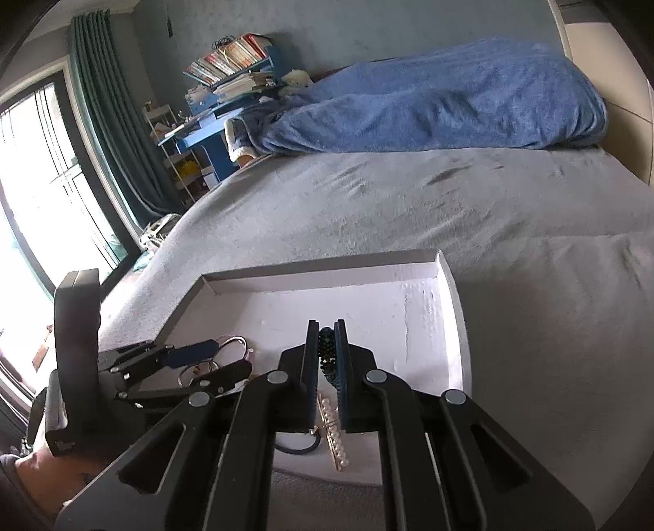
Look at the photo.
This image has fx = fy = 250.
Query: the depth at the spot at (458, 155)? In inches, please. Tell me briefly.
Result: Measured from the camera, the spot at (458, 155) is 19.8 in away.
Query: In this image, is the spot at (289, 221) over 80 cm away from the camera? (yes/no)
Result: No
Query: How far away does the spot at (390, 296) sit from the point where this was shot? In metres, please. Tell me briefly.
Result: The spot at (390, 296) appears at a camera distance of 0.230 m.
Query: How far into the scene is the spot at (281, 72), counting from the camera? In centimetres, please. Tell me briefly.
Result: The camera sees the spot at (281, 72) at a depth of 117.8 cm.
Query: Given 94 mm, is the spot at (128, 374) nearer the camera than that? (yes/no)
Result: No
